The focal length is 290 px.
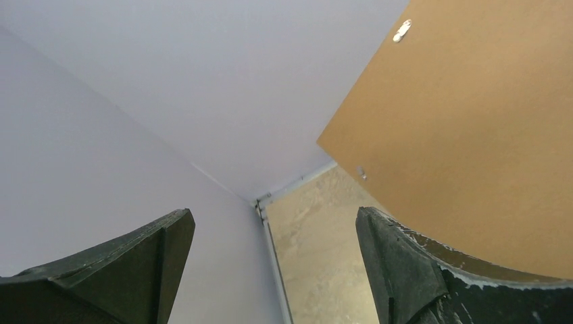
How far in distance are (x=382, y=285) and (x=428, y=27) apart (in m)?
0.30

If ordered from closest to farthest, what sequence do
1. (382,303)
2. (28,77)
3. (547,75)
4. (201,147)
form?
(382,303) → (547,75) → (28,77) → (201,147)

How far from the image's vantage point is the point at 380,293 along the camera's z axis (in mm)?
124

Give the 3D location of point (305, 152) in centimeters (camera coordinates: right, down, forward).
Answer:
(3.3, -2.9, 68.1)

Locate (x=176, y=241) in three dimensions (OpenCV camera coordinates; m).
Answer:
(-0.049, 0.033, 0.125)

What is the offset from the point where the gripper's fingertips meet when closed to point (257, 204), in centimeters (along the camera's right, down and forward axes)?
(-8.1, 8.0, 61.6)

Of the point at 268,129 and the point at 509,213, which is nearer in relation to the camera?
the point at 509,213

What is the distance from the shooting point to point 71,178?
1.162 feet

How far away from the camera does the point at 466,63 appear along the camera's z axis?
0.30 metres

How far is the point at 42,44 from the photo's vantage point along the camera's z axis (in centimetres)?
42.0

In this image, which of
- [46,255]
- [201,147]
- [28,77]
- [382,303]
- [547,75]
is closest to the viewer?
[382,303]

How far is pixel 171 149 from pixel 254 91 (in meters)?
0.21

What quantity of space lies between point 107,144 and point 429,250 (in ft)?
1.57

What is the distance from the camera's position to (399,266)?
0.331 ft

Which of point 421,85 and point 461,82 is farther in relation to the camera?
point 421,85

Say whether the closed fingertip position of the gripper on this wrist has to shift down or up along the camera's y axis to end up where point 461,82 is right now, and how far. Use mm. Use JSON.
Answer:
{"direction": "up", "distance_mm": 112}

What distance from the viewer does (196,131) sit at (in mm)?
572

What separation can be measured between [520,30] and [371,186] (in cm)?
22.3

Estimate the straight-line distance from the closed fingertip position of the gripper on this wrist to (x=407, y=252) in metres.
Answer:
0.07

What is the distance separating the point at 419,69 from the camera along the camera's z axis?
0.33 m

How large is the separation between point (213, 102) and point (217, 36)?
122mm

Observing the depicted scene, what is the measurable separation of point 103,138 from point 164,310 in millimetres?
413

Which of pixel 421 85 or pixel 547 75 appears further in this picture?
pixel 421 85

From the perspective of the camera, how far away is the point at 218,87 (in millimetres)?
516

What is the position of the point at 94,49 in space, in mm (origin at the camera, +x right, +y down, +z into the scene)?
(-299, -176, 438)

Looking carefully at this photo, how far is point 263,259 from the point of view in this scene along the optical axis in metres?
0.67

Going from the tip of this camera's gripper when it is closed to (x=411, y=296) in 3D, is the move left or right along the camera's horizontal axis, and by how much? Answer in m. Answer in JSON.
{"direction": "right", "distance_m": 0.046}
